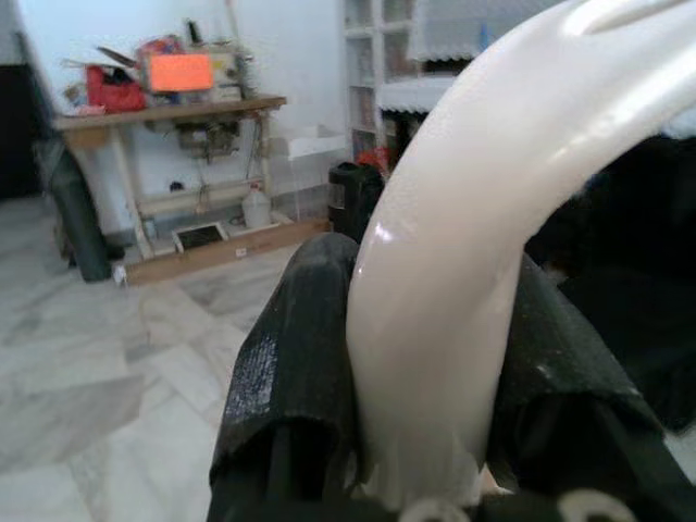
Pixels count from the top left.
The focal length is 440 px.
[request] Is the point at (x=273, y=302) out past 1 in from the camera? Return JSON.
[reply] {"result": true}
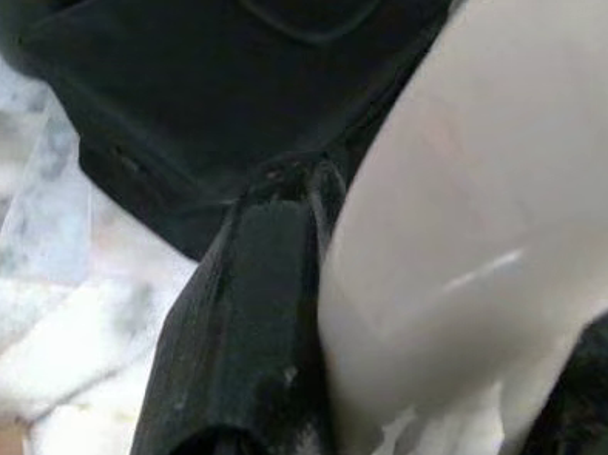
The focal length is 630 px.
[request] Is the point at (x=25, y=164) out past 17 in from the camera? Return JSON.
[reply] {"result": true}
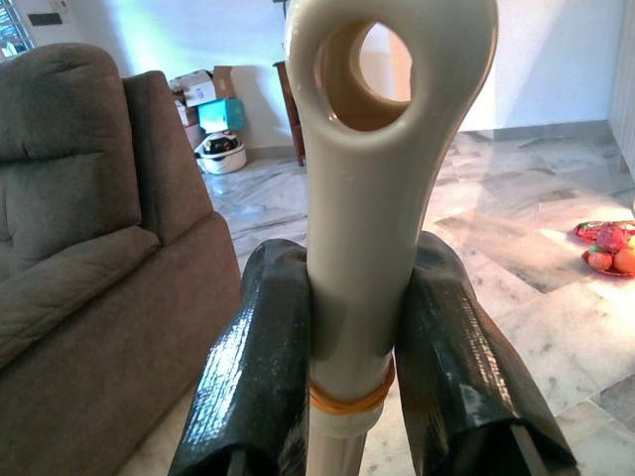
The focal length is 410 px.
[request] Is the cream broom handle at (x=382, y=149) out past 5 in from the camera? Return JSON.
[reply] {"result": false}
